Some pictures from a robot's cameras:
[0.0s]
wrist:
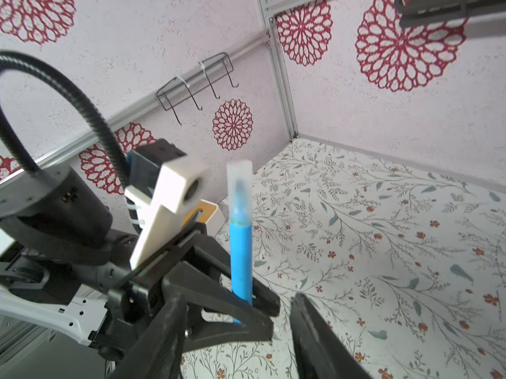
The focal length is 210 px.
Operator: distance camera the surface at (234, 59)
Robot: approx. 668 millimetres
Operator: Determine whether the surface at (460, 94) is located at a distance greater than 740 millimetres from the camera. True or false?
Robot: false
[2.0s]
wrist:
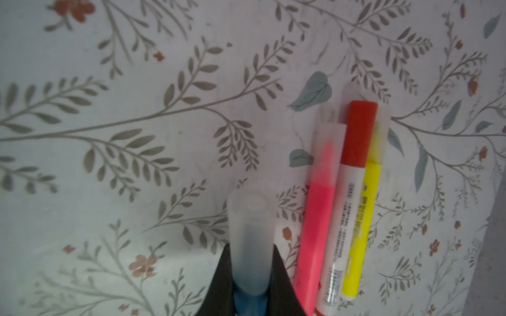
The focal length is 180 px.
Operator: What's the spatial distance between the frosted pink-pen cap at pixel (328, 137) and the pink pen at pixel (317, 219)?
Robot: approx. 48 millimetres
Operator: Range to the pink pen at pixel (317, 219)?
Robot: approx. 111 millimetres
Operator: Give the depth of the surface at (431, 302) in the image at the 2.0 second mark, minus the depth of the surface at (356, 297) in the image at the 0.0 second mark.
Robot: -218 millimetres
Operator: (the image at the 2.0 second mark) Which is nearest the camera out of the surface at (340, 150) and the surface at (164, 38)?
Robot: the surface at (164, 38)
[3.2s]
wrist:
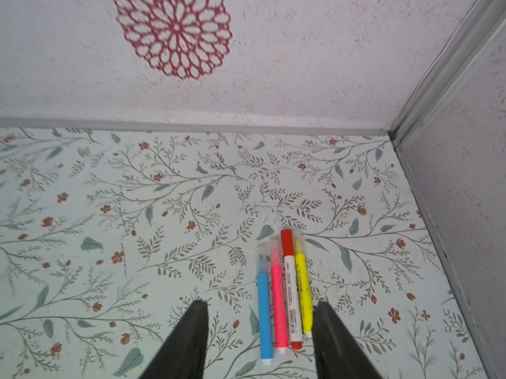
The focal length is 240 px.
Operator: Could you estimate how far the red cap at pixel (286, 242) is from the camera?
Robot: approx. 369 millimetres
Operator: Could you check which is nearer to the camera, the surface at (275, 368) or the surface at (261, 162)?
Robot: the surface at (275, 368)
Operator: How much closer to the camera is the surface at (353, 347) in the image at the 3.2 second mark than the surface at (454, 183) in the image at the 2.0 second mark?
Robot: 105 millimetres
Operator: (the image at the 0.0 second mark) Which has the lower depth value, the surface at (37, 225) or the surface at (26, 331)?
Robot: the surface at (37, 225)
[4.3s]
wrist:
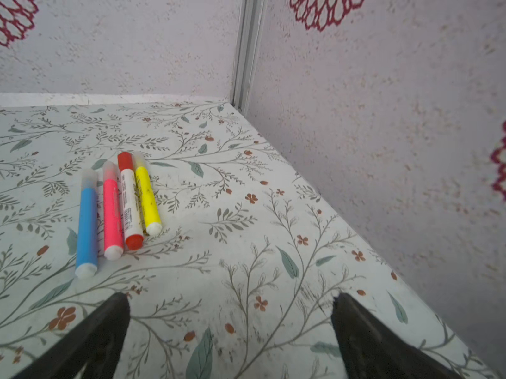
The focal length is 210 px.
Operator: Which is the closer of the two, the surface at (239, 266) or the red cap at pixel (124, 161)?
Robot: the surface at (239, 266)
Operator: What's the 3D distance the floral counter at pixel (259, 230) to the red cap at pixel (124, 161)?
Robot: approx. 191 millimetres
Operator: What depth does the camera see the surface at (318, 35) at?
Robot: approx. 337 millimetres
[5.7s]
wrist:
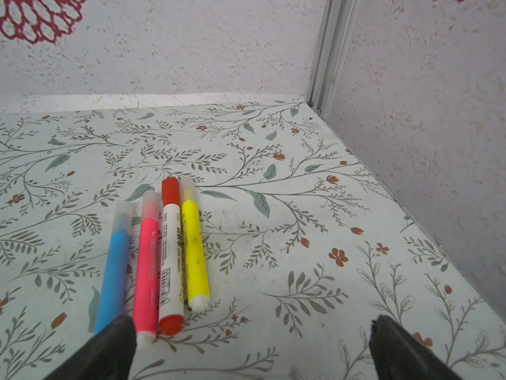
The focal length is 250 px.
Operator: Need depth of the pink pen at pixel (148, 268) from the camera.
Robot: approx. 188 millimetres
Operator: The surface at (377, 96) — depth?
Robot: approx. 360 millimetres
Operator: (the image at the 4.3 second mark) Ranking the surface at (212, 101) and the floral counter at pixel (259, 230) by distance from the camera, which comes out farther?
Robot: the surface at (212, 101)
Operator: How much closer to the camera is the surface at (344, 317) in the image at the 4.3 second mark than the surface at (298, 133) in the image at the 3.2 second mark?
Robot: 401 millimetres
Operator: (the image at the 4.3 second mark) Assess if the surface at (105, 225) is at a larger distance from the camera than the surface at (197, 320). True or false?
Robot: true
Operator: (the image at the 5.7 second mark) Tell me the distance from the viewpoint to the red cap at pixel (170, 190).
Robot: approx. 248 millimetres
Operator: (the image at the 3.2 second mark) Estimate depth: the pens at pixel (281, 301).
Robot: approx. 331 millimetres
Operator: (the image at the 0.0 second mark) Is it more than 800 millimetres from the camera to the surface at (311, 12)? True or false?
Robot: false
